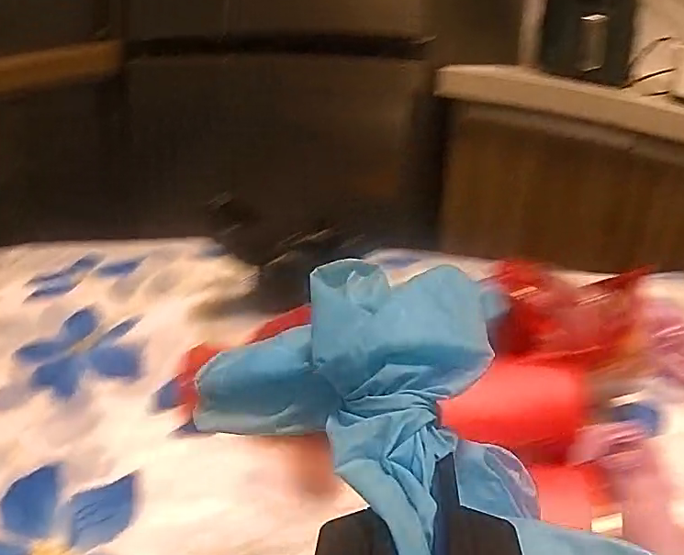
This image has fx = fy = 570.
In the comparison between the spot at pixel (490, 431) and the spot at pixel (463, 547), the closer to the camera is the spot at pixel (463, 547).
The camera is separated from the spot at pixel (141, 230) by 131 centimetres.
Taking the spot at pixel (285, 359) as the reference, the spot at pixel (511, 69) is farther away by 99 centimetres.
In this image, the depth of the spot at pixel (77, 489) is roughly 24 centimetres.
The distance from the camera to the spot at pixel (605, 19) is 101 centimetres.
